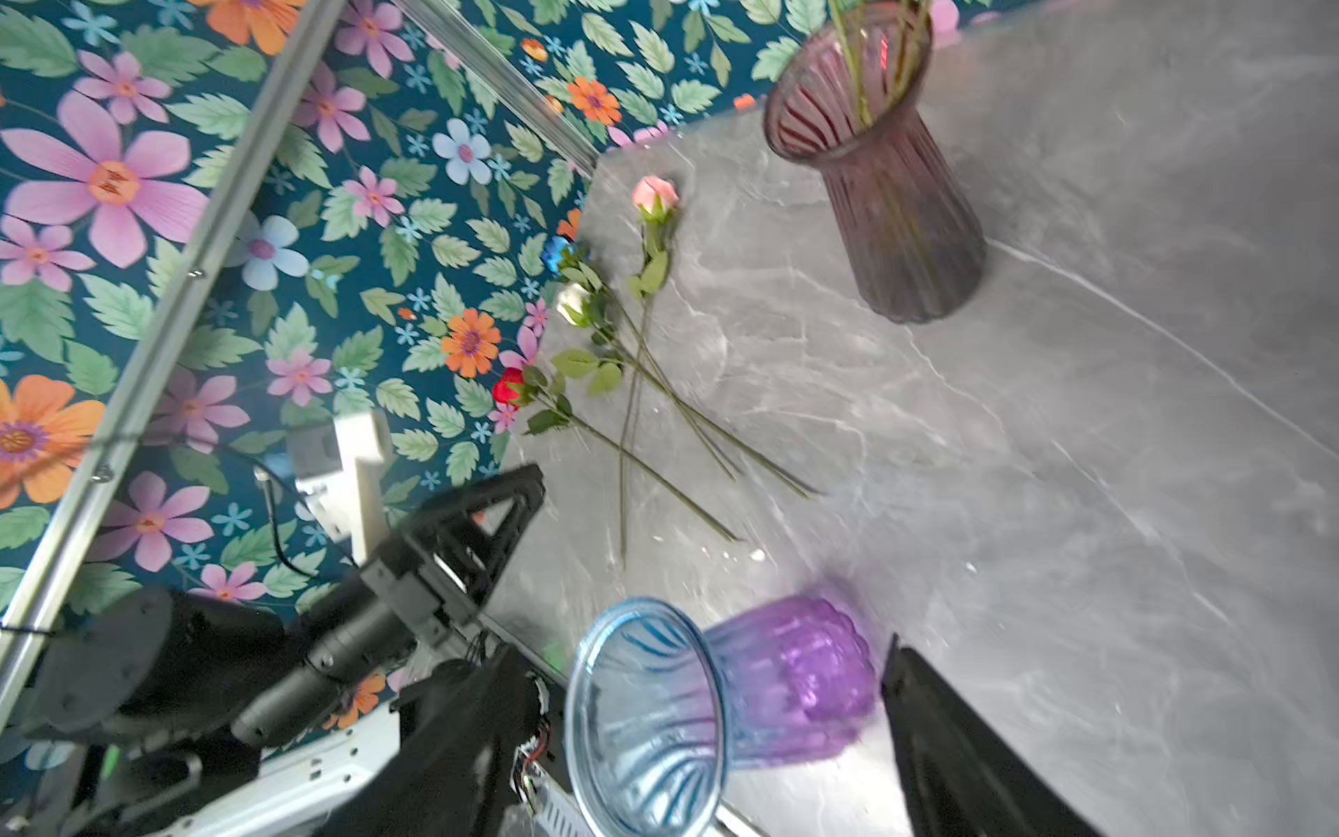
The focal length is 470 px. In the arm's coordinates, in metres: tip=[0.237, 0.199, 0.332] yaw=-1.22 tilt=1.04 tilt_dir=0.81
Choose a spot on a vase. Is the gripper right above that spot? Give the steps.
Vase: pixel (909, 224)
Spot straight below the gripper: (966, 649)
Offset right in the image ≈ 0.035 m (measured parallel to the ground, though from here the point appears left of the landing spot)
Offset up in the image ≈ 0.249 m
Image right, in the arm's axes = (cos(yaw), sin(yaw)) = (cos(-1.22), sin(-1.22)) = (0.344, -0.939)
Image up, in the arm's axes = (-sin(yaw), cos(yaw)) = (0.939, 0.344)
Move = offset right × image right + offset up × image up = 0.035 × (0.344, -0.939) + 0.249 × (0.939, 0.344) = (0.246, 0.053) m
Target = tip + move = (0.237, 0.199) + (0.246, 0.053) = (0.483, 0.252) m
Length of the move = √(0.246² + 0.053²) = 0.252 m
Lined up (within 0.02 m)? 0.252 ≥ 0.02, so no
